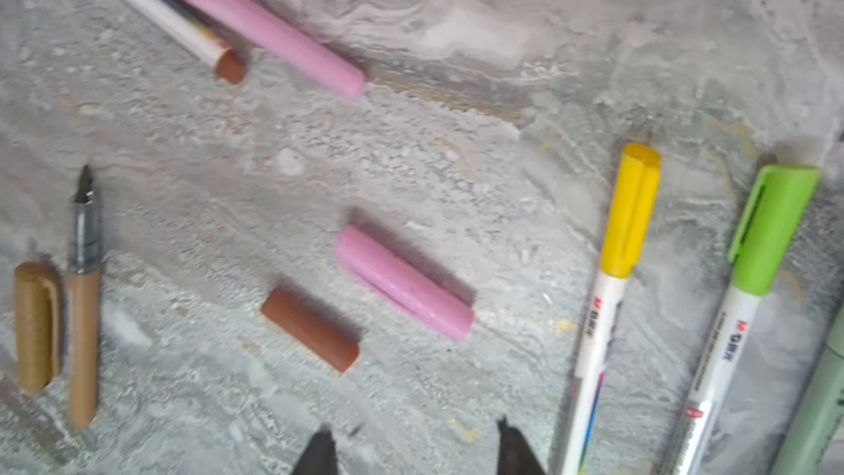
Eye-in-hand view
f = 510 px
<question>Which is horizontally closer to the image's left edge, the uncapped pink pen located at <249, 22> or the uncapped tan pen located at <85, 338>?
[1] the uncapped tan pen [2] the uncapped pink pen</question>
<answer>[1]</answer>
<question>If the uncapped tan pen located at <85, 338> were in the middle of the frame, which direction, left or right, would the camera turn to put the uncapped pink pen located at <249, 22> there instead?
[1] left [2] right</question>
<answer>[2]</answer>
